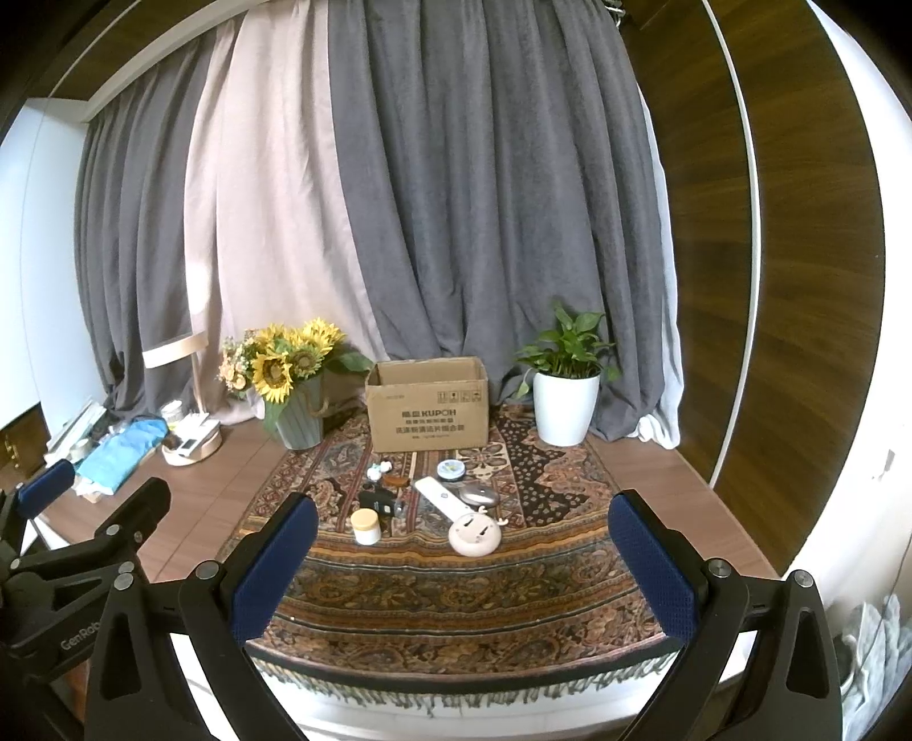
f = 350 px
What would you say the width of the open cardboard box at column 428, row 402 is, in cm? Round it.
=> 23 cm
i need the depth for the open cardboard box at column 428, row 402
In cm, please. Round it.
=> 64 cm
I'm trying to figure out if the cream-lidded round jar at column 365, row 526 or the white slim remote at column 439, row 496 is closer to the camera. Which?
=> the cream-lidded round jar
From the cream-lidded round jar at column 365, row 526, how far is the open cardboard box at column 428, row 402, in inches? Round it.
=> 11 in
